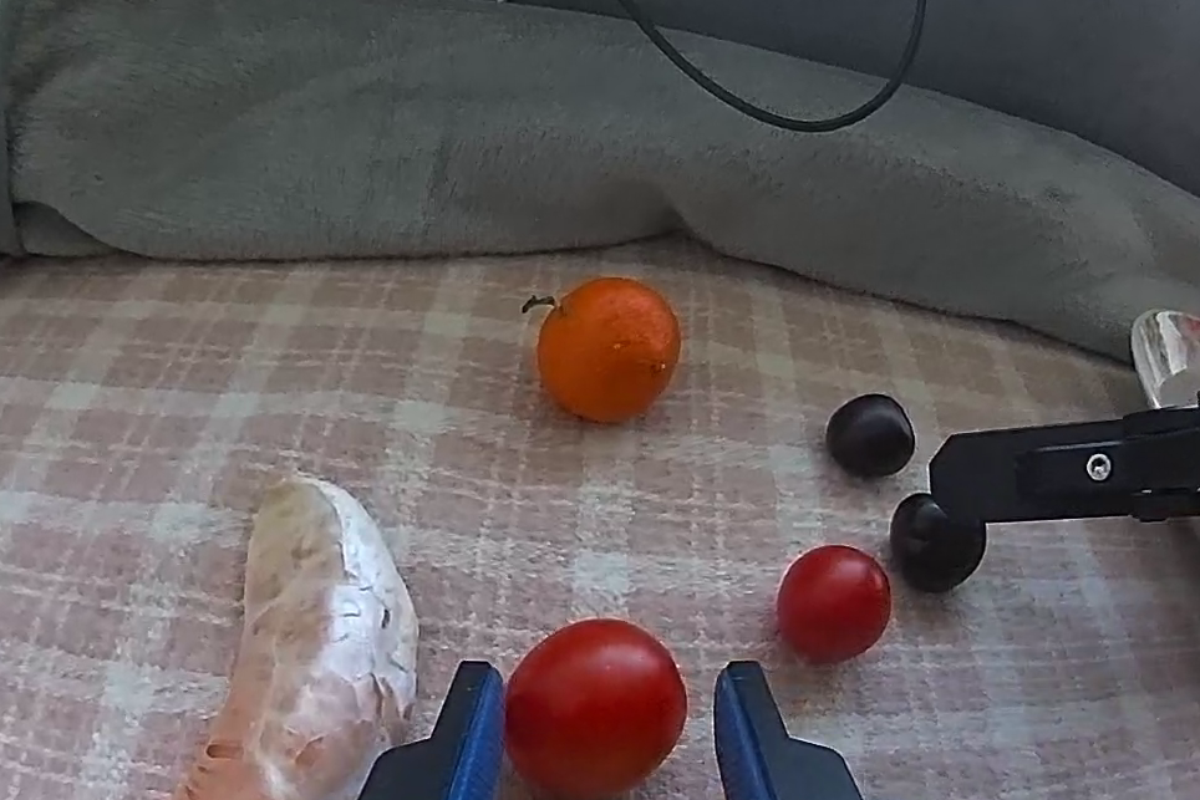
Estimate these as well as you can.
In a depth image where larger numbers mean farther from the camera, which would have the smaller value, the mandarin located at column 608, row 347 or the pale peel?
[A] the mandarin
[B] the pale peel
[B]
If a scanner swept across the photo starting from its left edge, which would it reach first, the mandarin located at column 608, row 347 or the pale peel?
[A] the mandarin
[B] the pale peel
[B]
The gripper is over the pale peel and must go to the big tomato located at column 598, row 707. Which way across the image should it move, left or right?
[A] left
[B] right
[B]
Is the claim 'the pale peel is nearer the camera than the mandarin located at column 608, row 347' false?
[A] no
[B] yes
[A]
